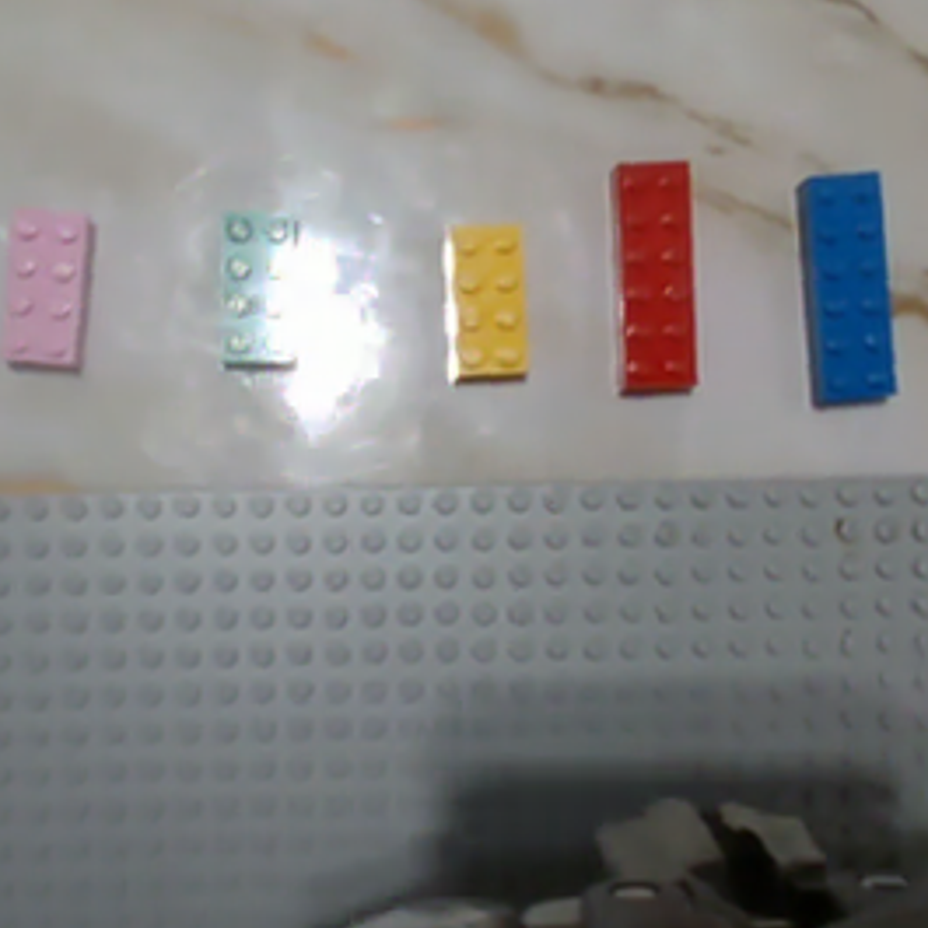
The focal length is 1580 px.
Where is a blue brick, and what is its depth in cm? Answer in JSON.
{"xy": [838, 197], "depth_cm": 33.9}
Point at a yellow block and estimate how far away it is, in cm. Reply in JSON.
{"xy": [488, 309], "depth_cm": 33.8}
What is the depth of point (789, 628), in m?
0.342
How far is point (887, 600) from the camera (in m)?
0.342
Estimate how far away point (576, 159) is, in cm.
34.6
